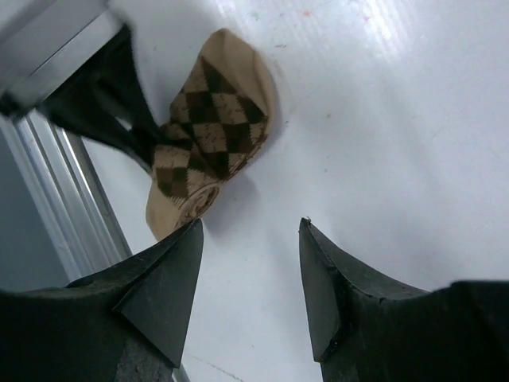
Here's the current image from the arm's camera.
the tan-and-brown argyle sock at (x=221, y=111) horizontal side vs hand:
left
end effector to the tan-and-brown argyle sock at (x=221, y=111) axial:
4.7 inches
